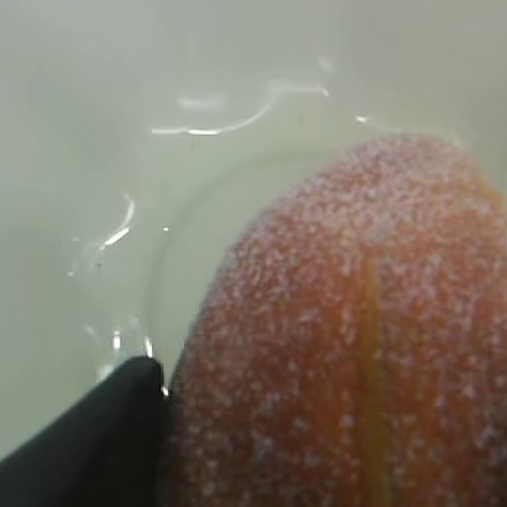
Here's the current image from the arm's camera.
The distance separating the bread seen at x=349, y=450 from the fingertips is 32 millimetres.
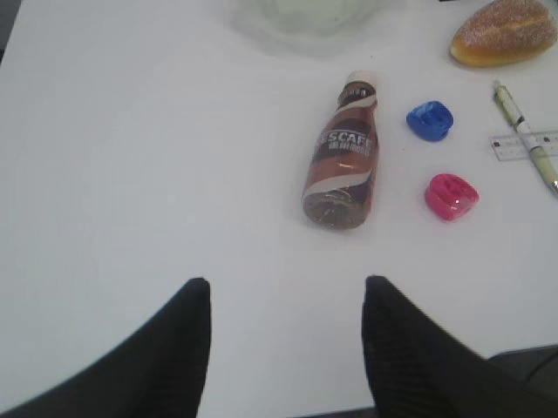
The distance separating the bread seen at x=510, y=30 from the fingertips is 444 millimetres.
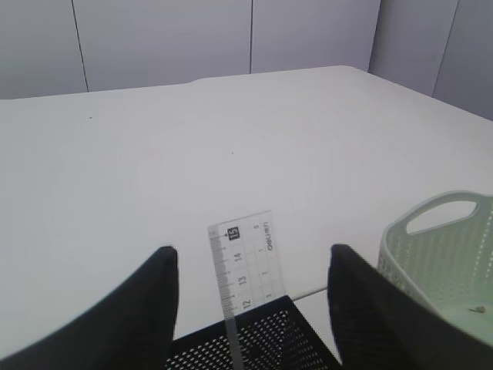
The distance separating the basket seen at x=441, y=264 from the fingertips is 224 millimetres.
